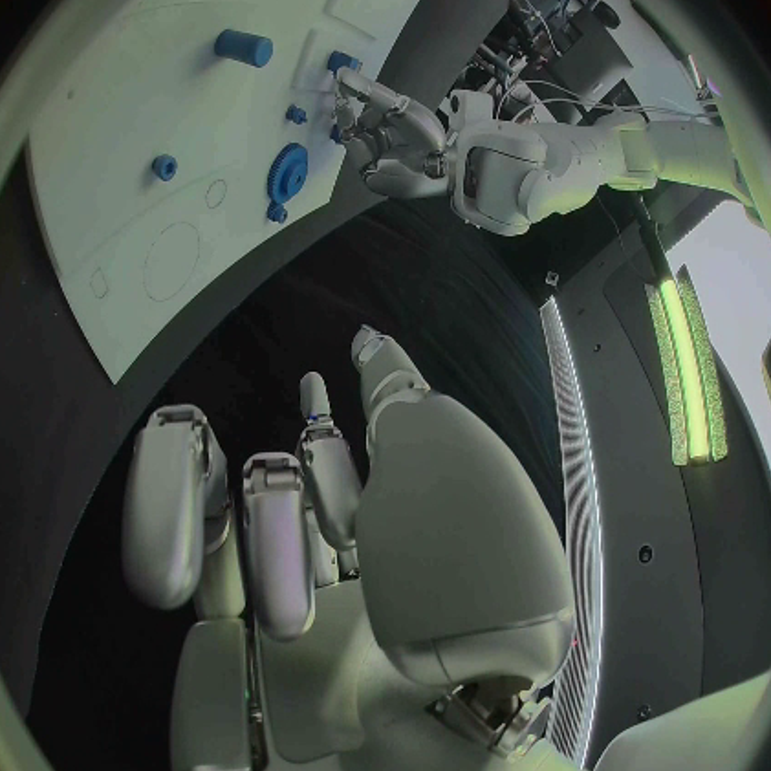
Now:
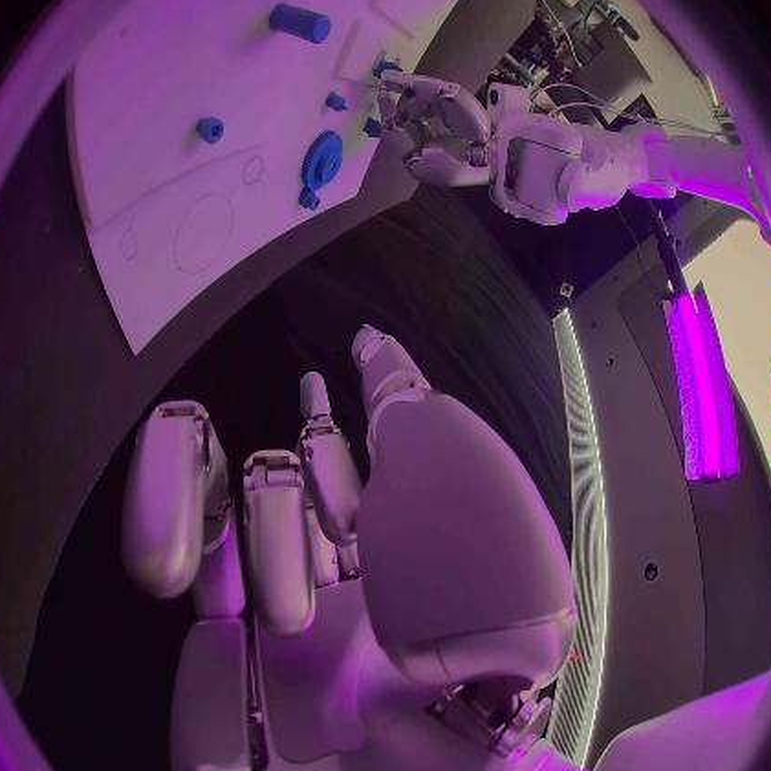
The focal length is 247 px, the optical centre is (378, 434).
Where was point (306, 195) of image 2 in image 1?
[274, 209]
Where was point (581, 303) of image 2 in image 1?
[567, 291]
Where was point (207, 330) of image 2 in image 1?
[184, 351]
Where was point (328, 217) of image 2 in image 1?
[300, 226]
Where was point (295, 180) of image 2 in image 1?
[261, 196]
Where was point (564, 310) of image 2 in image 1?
[551, 299]
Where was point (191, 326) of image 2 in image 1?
[167, 350]
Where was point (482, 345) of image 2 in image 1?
[468, 339]
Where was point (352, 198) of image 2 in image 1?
[324, 205]
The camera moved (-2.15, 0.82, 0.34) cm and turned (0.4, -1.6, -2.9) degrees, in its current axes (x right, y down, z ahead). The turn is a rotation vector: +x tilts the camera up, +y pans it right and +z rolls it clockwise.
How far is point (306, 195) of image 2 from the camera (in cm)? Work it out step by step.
Match in image 1: (274, 209)
Lens distortion: too large to triangulate
Depth ≈ 23.0 cm
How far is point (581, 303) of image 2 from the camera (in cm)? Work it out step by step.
Match in image 1: (567, 291)
Lens distortion: too large to triangulate
Depth ≈ 204.1 cm
